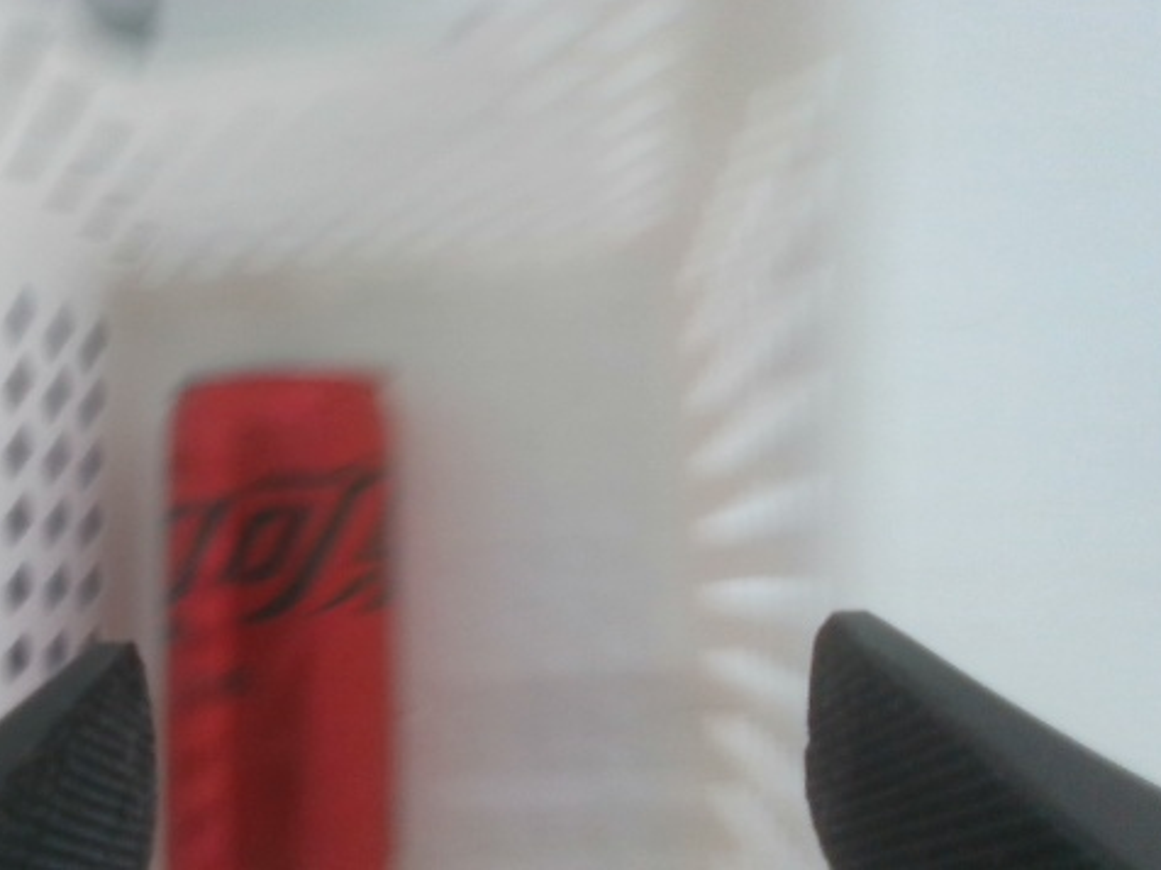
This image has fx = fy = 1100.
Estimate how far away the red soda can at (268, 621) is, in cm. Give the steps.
Real span: about 4.7 cm
Edges: (169, 621), (391, 621)
Apparent span = 391 - 169 = 222 px
Depth = focal length * real span / apparent span = 1100 * 4.7 / 222 = 23.3 cm
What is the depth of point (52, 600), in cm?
26.7
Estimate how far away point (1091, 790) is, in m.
0.081
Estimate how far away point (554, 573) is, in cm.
27.1
